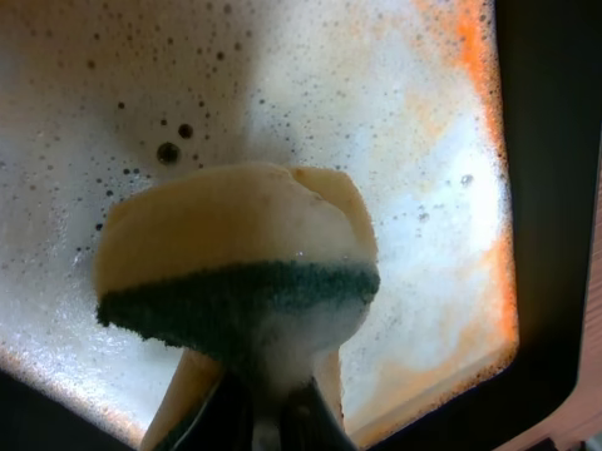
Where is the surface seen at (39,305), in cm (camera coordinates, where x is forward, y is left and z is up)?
(11.0, 7.5, -2.3)

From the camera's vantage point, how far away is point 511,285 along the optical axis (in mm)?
195

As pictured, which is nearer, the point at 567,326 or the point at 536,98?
the point at 536,98

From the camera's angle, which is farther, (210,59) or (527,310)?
(527,310)

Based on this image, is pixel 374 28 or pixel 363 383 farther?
pixel 363 383

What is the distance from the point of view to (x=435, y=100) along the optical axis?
12.7 centimetres

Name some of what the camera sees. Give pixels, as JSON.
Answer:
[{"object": "sponge", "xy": [242, 271]}]

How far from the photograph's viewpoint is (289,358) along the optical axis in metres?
0.08

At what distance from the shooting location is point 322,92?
11.1cm

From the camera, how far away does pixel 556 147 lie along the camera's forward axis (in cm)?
12.7

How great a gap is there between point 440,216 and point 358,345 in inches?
2.63

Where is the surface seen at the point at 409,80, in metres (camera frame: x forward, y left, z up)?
(0.120, -0.031, 0.042)

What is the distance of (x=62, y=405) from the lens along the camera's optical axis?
13.0cm

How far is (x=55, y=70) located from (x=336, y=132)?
73 mm

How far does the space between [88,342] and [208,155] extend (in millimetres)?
73

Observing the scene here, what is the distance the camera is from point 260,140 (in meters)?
0.11

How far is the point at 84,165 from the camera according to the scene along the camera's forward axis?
0.10m

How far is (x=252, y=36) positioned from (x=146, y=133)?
0.115 feet
